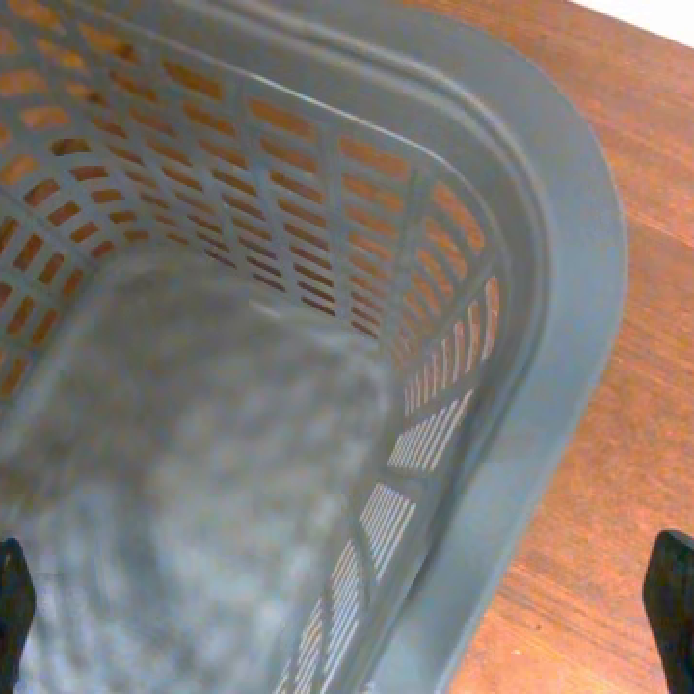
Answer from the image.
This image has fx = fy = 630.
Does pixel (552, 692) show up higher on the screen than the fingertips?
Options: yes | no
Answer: no
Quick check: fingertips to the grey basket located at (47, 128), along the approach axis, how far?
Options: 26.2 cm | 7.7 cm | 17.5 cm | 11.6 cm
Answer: 26.2 cm
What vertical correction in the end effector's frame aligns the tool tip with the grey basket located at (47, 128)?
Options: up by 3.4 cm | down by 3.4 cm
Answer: up by 3.4 cm
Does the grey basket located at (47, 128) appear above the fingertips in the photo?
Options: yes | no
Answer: yes
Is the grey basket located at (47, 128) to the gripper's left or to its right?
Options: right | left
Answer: left
